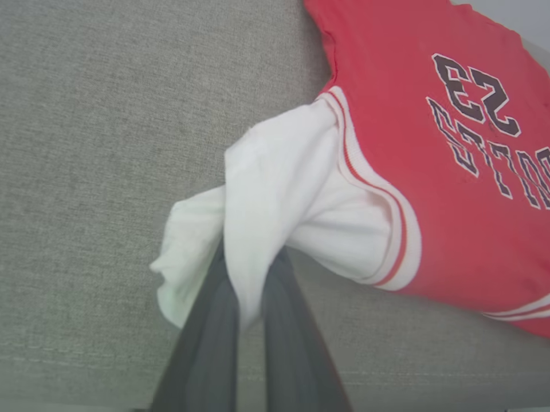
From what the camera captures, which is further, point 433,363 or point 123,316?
point 433,363

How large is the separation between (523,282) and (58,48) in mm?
324

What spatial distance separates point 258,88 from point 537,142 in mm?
270

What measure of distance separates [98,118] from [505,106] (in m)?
0.342

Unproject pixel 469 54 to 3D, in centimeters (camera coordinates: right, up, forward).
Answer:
(19.4, 15.1, 27.6)

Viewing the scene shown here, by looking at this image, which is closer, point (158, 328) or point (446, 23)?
point (158, 328)

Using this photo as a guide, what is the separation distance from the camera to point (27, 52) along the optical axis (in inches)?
5.80

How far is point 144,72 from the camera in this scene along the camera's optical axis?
164mm

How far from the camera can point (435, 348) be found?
0.607ft

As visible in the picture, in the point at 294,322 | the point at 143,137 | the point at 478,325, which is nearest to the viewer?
the point at 294,322

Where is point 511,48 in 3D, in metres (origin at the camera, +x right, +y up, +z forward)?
(0.276, 0.184, 0.319)

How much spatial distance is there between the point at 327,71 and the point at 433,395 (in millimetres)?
233

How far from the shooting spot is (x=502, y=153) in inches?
9.23

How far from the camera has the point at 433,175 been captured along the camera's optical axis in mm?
186

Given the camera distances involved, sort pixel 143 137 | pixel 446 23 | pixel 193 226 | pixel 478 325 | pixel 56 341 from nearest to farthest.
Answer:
pixel 193 226, pixel 56 341, pixel 143 137, pixel 478 325, pixel 446 23

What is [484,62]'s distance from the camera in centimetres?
28.3

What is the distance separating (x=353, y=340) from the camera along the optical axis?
0.167m

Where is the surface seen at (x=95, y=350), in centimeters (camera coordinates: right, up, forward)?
(-7.9, -6.4, 12.0)

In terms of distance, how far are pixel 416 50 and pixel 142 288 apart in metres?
0.279

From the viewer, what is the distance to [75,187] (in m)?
0.134

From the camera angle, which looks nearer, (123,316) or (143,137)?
(123,316)

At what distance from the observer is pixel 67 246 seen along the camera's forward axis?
0.415ft

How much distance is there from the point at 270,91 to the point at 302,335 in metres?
0.165
